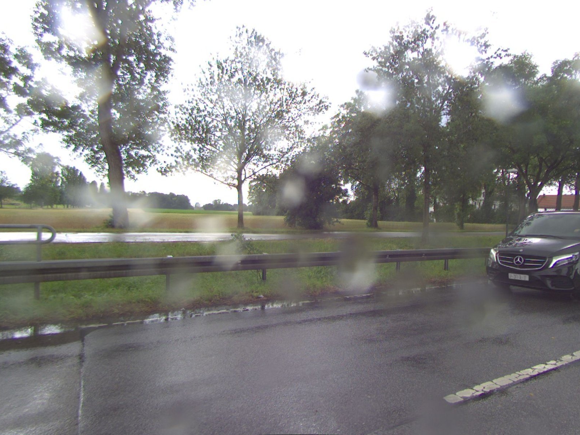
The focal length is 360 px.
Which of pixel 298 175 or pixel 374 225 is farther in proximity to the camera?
pixel 374 225

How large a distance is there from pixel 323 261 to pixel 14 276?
18.1 ft

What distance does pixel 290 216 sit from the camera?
30.2m

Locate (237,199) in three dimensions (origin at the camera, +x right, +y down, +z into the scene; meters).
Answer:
(-3.77, -1.24, 26.15)

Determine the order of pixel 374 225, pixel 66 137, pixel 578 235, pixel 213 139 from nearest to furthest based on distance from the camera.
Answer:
pixel 578 235 < pixel 66 137 < pixel 213 139 < pixel 374 225

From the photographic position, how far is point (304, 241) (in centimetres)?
1719

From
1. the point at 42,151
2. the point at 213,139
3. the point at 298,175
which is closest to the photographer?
the point at 42,151

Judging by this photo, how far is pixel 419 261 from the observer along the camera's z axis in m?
11.7

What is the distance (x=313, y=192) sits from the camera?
94.8 feet

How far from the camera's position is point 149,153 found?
74.1ft

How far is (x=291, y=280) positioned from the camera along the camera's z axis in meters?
7.94

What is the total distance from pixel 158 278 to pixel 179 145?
21064mm

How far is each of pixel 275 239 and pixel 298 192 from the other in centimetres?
1187

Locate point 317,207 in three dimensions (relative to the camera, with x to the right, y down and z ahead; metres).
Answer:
(2.40, -0.79, 30.73)

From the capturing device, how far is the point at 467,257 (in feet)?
42.7

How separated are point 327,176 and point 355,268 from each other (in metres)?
20.0

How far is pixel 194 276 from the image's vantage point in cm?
836

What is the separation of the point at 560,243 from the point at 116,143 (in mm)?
23777

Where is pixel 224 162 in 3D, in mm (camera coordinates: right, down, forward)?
(-4438, -3599, 24639)

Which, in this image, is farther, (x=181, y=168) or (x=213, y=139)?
(x=213, y=139)

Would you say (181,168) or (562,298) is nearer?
(562,298)

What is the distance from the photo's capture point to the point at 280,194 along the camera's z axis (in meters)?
29.5

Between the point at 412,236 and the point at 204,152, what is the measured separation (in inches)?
583
